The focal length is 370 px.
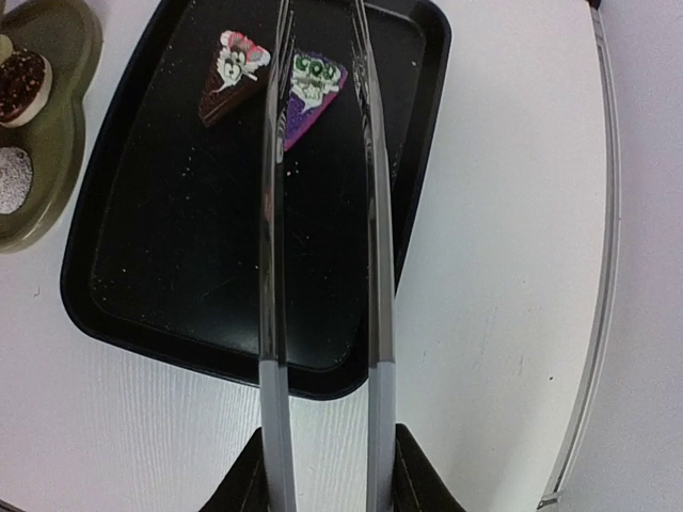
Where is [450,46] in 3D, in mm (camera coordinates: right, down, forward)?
(108, -194, 289)

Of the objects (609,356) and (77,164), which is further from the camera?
(609,356)

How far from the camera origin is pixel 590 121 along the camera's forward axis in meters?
0.316

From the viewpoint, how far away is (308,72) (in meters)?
0.230

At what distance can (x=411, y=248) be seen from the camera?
11.12 inches

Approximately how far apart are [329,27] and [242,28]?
0.241 ft

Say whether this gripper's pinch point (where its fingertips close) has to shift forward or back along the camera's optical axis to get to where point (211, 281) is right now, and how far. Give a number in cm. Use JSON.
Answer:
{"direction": "forward", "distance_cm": 16.5}

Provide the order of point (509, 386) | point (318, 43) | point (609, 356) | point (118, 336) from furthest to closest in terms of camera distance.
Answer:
point (609, 356) → point (509, 386) → point (318, 43) → point (118, 336)

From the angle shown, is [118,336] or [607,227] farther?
[607,227]

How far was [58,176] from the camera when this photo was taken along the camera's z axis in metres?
0.229

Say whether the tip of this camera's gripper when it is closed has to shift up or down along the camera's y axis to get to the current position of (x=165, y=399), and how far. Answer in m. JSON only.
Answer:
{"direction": "down", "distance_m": 0.060}

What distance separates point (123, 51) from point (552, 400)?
51.8cm

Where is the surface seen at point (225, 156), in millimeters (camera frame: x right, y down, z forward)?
(-81, -75, 260)

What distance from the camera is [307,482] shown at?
10.64 inches

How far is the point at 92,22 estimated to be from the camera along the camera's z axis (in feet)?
0.741

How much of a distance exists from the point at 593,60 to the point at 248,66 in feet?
1.302

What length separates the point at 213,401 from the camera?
0.259 metres

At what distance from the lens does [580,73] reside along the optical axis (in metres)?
0.315

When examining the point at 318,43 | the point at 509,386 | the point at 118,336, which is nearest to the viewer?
the point at 118,336

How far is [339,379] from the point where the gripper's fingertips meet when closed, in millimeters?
172

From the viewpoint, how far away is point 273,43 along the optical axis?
0.871 feet

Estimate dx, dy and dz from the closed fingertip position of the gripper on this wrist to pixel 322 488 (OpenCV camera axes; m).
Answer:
(-0.009, 0.146, 0.179)

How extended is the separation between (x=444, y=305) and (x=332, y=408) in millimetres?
122

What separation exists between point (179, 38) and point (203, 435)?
1.073 feet

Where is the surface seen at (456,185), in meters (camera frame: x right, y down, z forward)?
(0.101, -0.059, 0.289)

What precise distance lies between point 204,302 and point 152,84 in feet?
0.590

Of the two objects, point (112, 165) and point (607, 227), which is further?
point (607, 227)
